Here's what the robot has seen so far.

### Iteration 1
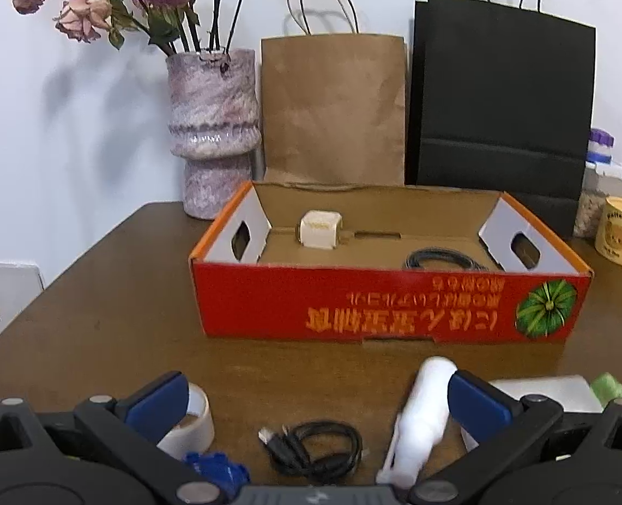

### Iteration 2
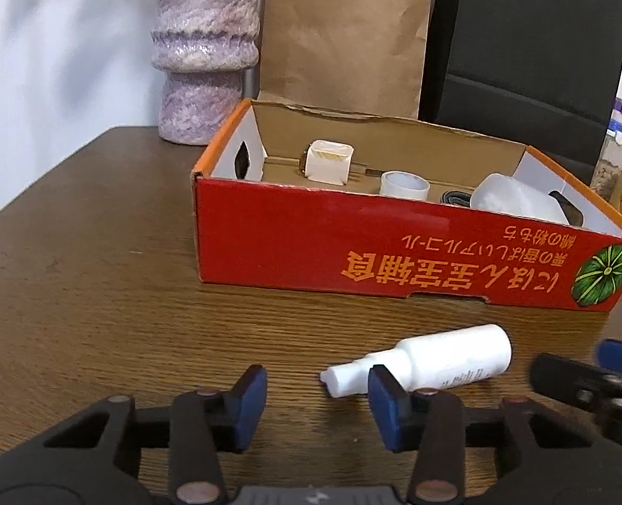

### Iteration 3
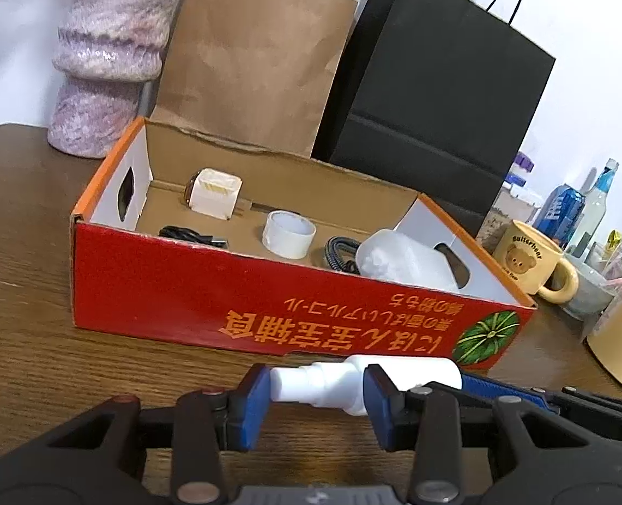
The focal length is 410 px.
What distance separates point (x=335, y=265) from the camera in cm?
33.5

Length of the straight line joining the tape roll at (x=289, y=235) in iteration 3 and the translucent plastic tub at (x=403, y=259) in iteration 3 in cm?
10.5

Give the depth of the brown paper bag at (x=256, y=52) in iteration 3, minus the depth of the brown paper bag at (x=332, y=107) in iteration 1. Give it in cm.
-10.9

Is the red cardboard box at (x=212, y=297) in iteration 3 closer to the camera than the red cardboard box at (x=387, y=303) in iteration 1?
Yes.

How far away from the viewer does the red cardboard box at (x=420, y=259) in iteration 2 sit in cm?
23.6

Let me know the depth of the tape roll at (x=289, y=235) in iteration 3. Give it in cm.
35.1

